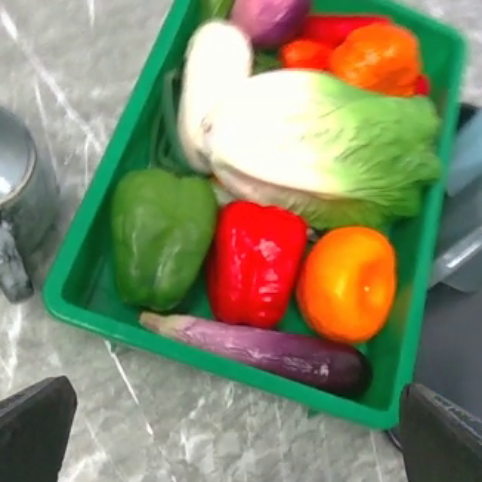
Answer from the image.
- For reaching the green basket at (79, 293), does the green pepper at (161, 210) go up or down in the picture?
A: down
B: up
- A
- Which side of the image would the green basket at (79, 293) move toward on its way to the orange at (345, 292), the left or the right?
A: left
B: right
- B
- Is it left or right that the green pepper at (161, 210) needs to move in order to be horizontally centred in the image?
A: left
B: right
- B
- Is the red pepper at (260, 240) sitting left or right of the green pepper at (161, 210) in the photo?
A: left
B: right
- B
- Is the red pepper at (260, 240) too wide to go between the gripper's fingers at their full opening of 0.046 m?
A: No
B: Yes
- B
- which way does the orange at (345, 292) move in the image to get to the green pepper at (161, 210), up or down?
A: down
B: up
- B
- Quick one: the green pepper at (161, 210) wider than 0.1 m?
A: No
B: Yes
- A
